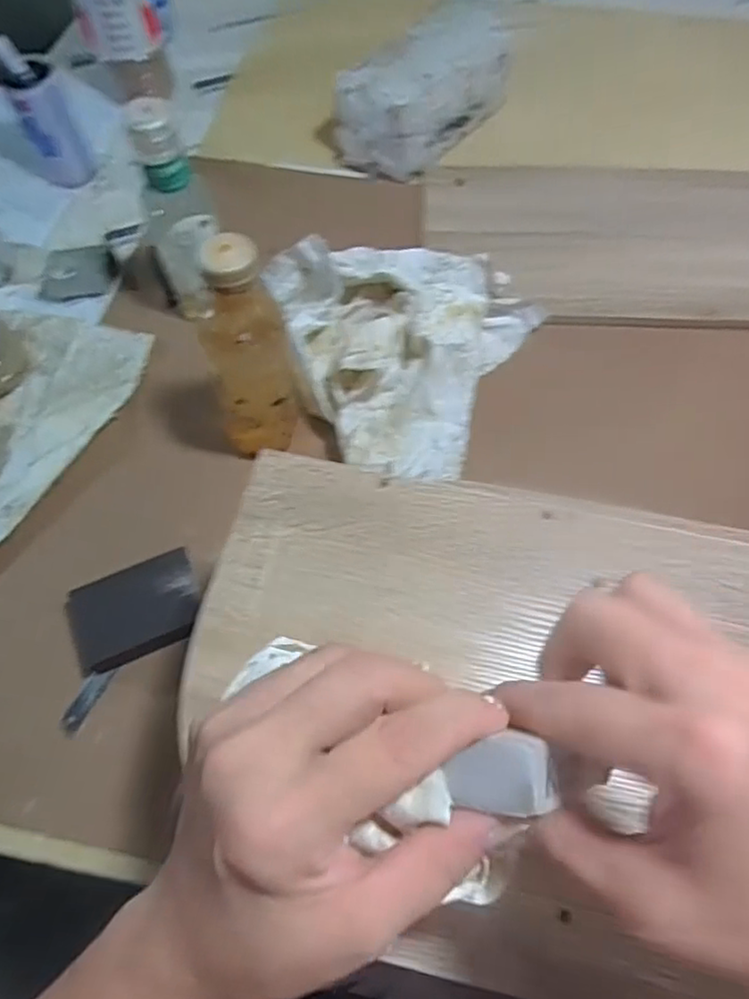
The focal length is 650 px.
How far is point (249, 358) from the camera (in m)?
0.489
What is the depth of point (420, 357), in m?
0.560
